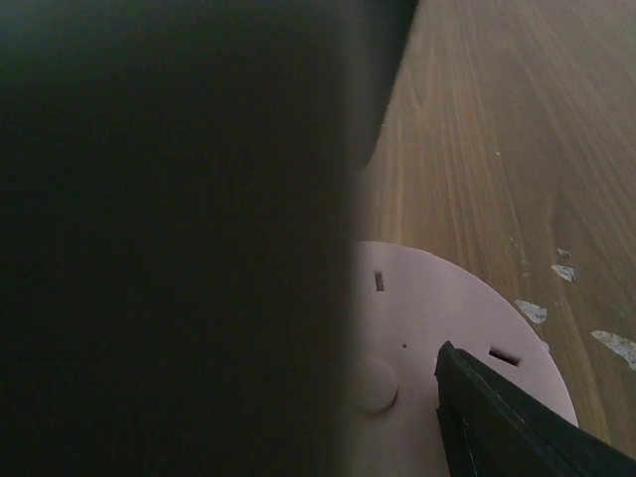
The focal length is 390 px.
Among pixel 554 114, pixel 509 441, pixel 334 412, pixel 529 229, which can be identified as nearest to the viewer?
pixel 509 441

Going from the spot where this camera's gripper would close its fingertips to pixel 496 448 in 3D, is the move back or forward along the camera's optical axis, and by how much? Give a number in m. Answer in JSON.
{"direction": "back", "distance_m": 0.032}

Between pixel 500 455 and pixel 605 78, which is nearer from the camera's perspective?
pixel 500 455

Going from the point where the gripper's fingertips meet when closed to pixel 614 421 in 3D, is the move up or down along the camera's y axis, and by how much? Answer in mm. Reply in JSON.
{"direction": "down", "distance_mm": 24}

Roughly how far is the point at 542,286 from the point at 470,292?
0.059 metres

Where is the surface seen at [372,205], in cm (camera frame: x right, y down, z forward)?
(2.5, -1.7, 18.7)

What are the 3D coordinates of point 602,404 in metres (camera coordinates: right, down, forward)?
(0.091, 0.053, 0.123)

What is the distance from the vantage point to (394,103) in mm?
253

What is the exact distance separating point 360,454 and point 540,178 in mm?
174

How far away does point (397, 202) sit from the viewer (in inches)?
7.41

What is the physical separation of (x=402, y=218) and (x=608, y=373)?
9.5 cm

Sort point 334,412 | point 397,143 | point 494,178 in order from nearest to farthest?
point 334,412, point 494,178, point 397,143

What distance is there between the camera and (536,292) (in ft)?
0.500

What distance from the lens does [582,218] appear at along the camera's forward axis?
180 millimetres

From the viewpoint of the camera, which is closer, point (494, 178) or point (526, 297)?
point (526, 297)

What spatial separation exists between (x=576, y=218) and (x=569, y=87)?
5.45 inches

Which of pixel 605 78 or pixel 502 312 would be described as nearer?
pixel 502 312

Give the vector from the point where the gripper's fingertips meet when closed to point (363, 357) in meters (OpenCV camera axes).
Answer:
(0.011, -0.002, 0.006)

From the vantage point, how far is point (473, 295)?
114 millimetres

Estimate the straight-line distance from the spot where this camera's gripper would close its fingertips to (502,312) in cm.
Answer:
5.5

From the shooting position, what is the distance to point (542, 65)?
0.291 metres

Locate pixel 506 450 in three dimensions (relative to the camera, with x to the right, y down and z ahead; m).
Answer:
(0.029, 0.033, 0.060)

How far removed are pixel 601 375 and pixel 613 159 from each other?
13.7 centimetres

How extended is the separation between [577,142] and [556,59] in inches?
4.64

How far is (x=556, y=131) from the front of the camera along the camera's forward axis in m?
0.229

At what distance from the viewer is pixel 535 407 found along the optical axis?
6.2 cm

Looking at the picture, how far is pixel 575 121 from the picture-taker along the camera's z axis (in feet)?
0.775
